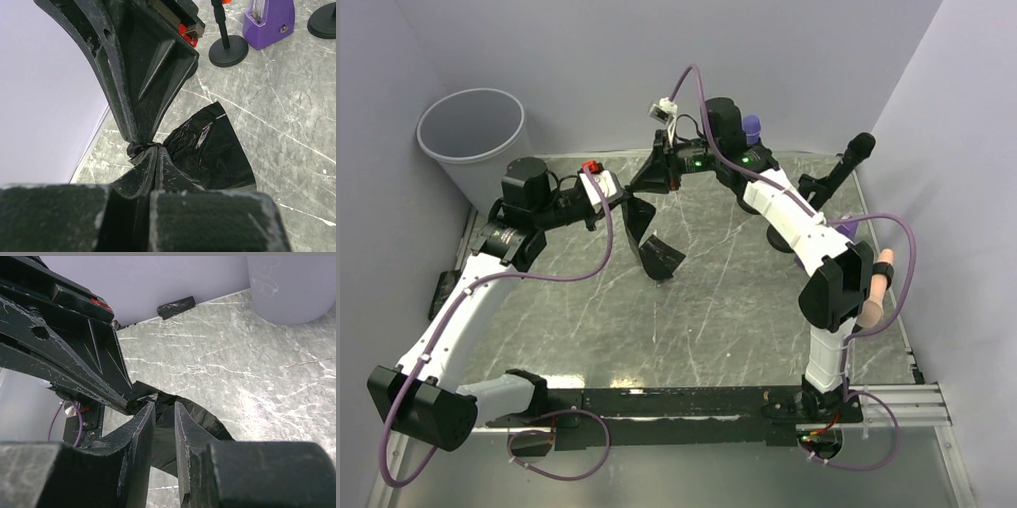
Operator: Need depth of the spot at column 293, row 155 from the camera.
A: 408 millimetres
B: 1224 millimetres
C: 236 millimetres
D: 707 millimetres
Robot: A
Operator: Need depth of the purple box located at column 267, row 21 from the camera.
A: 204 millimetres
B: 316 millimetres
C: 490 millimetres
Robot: C
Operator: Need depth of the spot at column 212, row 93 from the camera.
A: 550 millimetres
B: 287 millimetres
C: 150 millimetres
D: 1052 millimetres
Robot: A
